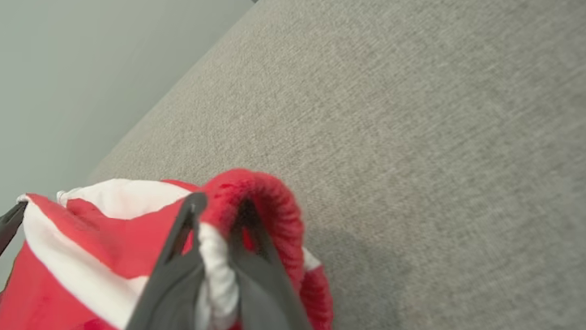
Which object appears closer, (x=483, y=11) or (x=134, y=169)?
(x=483, y=11)

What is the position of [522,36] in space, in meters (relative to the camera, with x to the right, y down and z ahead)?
(0.064, -0.037, 0.130)

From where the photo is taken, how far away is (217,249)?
0.259 feet

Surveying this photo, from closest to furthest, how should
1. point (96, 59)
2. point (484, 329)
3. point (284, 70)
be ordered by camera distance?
point (484, 329)
point (284, 70)
point (96, 59)

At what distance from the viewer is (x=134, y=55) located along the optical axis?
0.597m

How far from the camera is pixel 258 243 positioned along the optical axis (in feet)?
0.291

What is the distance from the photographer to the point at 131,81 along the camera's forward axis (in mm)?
626

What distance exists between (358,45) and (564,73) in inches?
3.02

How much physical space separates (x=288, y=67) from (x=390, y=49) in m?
0.056

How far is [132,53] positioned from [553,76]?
590mm

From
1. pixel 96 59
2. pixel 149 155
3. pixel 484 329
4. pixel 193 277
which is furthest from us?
pixel 96 59

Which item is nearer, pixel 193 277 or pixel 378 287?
pixel 193 277

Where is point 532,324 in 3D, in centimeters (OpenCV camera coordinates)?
(4.9, 3.4, 9.5)

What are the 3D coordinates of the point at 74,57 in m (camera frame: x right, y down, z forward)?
(-0.337, -0.170, 0.575)

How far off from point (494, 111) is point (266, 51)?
5.41 inches

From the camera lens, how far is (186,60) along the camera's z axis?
62.3cm

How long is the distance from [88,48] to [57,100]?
0.394 ft

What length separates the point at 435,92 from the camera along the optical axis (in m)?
0.138

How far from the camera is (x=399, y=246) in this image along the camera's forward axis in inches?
4.73

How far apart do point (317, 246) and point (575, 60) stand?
84 millimetres

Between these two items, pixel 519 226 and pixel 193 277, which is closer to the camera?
pixel 193 277

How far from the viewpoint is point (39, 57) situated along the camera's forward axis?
0.561 meters

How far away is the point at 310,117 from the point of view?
0.171 metres
